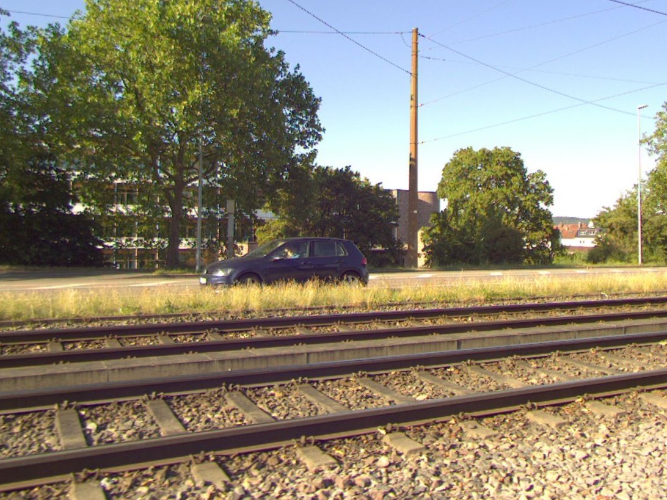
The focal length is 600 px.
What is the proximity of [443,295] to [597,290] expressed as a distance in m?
4.39

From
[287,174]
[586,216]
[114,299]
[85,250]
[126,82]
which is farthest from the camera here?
[586,216]

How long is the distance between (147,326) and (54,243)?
20.9 m

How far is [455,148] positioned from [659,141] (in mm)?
15887

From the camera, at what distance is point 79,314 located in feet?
29.1

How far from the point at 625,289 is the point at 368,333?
9514 mm

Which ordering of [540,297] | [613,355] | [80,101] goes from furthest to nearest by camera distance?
[80,101] → [540,297] → [613,355]

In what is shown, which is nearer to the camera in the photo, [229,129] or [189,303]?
[189,303]

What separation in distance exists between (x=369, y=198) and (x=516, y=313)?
3140 centimetres

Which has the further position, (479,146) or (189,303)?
(479,146)

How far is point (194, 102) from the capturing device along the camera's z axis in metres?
23.5

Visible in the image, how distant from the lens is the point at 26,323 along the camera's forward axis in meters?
8.20

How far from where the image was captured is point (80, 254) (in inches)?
1063

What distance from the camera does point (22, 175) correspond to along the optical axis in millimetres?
22348

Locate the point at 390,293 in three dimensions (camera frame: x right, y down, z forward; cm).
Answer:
(110, 82, 1179)

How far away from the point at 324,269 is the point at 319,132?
16.2 metres

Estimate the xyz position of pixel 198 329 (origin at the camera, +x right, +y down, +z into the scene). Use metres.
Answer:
(-1.85, 1.04, 8.21)

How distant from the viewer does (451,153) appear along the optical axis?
5162 cm

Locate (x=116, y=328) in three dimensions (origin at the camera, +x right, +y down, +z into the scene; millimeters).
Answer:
(-2807, 978, 7763)

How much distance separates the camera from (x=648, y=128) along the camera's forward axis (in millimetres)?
47009

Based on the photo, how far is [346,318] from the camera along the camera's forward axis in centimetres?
931

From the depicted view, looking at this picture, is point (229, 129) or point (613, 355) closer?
point (613, 355)

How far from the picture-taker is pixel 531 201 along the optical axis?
5051cm
